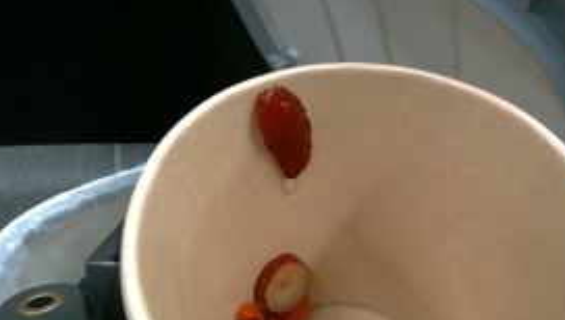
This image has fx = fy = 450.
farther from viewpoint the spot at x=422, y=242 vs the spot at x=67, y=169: spot at x=67, y=169
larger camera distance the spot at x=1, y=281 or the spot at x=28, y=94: spot at x=28, y=94
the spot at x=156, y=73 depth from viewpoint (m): 1.162
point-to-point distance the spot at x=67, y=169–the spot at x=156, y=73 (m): 0.609
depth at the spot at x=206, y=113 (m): 0.089
